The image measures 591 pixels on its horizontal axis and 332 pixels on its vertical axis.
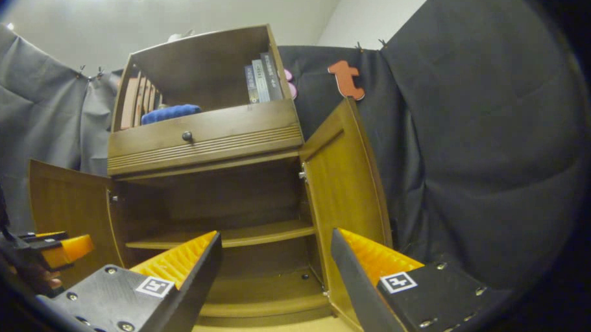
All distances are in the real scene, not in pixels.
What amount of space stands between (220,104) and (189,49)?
314mm

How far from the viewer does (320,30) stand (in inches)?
76.62

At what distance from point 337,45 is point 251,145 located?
185.2 cm

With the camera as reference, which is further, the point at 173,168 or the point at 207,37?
the point at 207,37

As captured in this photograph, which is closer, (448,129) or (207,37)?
(207,37)

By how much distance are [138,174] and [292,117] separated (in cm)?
41.5

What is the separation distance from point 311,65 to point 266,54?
41.8 centimetres

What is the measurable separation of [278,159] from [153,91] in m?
0.686

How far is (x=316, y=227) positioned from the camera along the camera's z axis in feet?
1.485

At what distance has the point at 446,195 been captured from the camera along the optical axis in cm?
84.4

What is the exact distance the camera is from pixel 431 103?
0.865 m

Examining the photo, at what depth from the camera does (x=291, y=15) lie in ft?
5.421

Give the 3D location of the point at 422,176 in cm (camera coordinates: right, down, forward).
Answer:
(68.5, 8.1, 96.8)

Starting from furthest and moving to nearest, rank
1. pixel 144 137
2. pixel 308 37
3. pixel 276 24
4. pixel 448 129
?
pixel 308 37 → pixel 276 24 → pixel 448 129 → pixel 144 137

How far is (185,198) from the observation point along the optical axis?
69.6cm

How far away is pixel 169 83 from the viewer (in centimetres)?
71.4

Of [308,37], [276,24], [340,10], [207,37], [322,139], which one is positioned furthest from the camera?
[308,37]

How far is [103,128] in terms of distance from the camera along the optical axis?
58.8 cm

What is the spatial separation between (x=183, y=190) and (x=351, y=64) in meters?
1.130

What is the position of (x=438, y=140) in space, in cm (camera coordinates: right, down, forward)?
(73.1, -12.3, 86.4)

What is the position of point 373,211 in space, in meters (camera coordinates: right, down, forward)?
(0.086, 0.057, 0.211)

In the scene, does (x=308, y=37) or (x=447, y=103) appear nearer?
(x=447, y=103)

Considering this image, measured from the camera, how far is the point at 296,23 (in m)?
1.785
